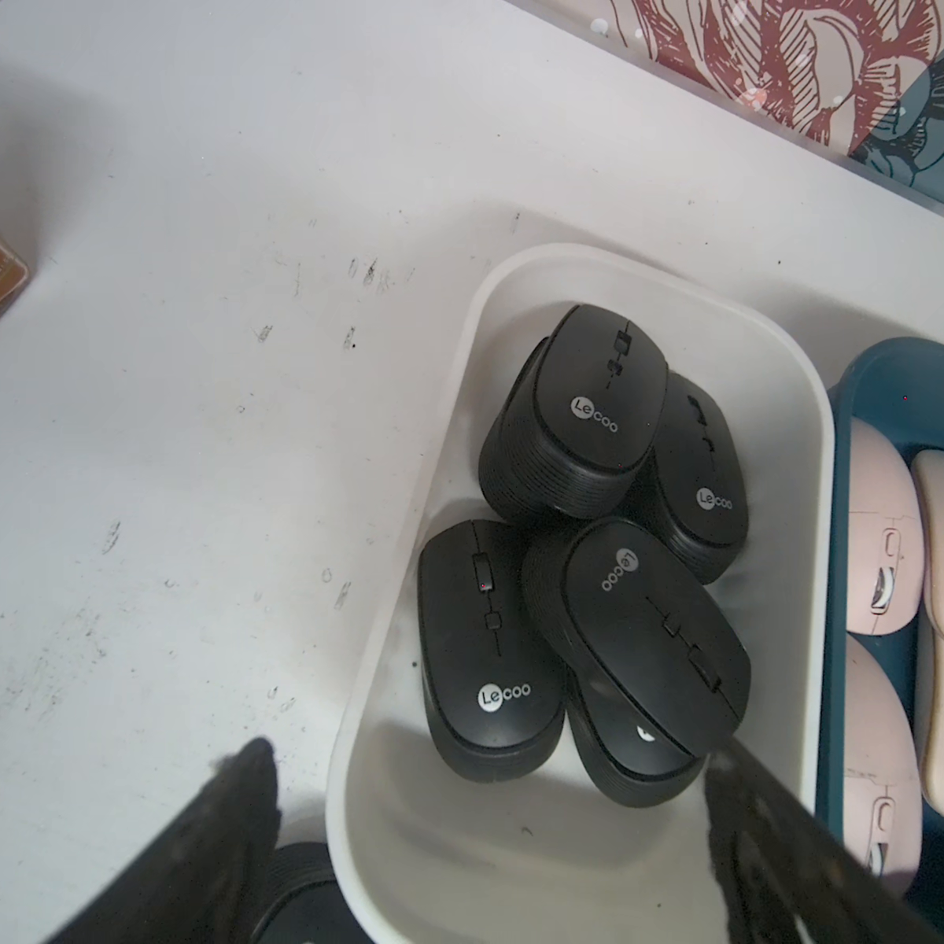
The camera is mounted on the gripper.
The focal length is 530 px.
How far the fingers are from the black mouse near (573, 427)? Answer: approx 13.0 cm
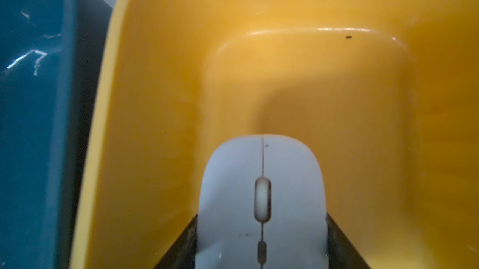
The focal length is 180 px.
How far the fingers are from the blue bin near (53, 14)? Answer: approx 18.1 cm
